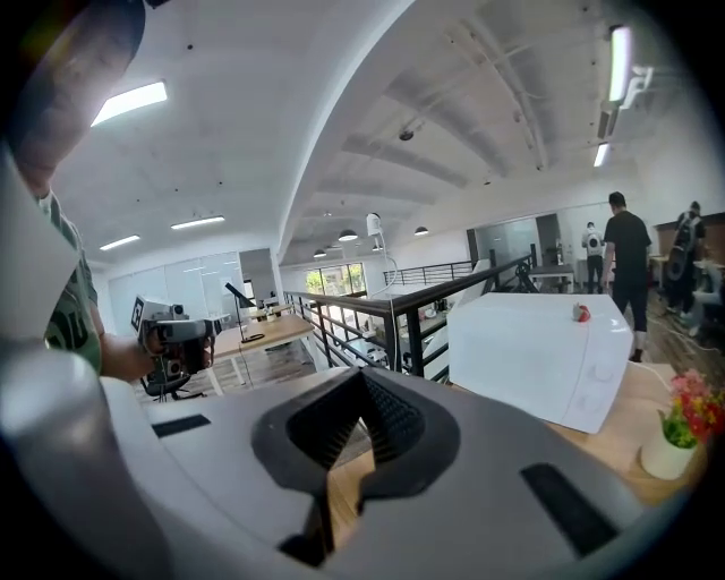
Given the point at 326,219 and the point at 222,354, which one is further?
the point at 326,219

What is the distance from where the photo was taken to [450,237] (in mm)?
6432

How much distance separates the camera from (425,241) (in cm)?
741.6

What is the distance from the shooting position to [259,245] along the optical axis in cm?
428.0

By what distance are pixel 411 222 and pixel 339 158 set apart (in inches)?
207.46

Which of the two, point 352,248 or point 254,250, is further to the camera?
point 352,248

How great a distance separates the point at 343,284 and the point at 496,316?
805.5cm

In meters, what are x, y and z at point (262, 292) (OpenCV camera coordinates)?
(-4.238, 0.279, 6.525)

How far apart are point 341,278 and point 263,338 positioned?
6.942 metres

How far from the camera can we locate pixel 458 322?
447 mm

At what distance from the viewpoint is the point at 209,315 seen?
3582 mm

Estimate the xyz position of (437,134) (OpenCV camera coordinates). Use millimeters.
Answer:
(1472, -3032, 2585)

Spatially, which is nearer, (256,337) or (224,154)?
(256,337)

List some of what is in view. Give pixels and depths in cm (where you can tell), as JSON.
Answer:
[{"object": "white box", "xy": [545, 351]}, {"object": "black railing", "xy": [397, 313], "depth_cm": 77.5}, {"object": "small red shrimp", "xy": [581, 313]}]

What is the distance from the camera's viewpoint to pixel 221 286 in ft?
12.440

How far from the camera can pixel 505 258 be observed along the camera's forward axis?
560.8cm

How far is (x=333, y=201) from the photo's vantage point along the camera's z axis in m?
4.934

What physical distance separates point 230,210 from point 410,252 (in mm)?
7422
